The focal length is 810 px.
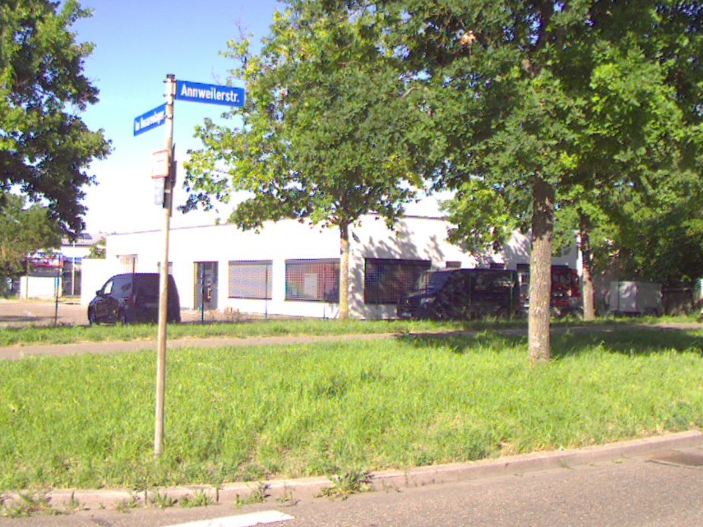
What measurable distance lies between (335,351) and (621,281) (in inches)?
1255

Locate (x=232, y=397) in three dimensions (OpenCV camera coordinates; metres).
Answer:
(-1.24, 1.34, 8.32)

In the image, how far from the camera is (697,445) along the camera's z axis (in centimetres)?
838

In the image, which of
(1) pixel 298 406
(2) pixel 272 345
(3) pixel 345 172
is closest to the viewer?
(1) pixel 298 406

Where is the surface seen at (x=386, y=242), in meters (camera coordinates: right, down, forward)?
(1.38, -0.92, 36.71)

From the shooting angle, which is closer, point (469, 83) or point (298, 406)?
point (298, 406)

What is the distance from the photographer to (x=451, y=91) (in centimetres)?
1212

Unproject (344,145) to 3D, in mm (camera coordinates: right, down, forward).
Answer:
(-123, -1583, 11396)

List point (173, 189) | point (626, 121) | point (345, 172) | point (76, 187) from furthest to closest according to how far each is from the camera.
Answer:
point (76, 187) → point (345, 172) → point (626, 121) → point (173, 189)

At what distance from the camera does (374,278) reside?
36.3 metres

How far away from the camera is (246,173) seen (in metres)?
22.5

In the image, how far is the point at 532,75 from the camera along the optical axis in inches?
474

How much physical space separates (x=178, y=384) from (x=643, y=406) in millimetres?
5027

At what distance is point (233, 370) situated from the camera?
11.2m

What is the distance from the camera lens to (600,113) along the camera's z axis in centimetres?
1098

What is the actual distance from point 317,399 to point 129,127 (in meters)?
3.48

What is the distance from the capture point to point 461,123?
11920mm

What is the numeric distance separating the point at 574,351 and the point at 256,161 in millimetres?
11271

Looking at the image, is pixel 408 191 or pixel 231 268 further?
pixel 231 268

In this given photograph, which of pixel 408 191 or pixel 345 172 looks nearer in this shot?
pixel 345 172

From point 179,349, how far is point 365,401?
627 cm

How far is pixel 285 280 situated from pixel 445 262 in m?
7.44

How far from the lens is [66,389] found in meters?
9.05
